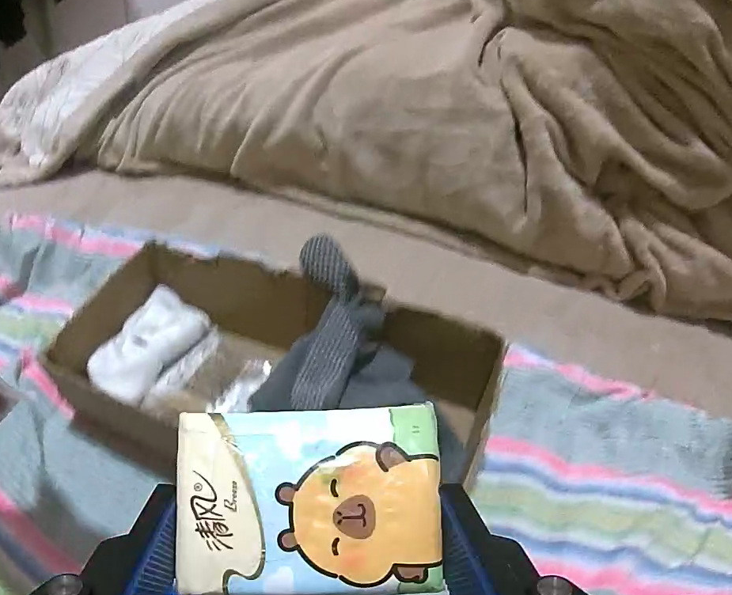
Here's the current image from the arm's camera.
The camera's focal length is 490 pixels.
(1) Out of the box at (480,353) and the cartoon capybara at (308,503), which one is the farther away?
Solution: box
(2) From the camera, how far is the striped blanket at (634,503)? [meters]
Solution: 0.250
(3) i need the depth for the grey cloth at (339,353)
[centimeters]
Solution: 25.2
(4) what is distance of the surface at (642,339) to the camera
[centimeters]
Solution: 41.1
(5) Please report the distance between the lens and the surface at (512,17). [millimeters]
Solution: 515
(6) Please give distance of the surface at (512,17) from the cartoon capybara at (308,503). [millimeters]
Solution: 607
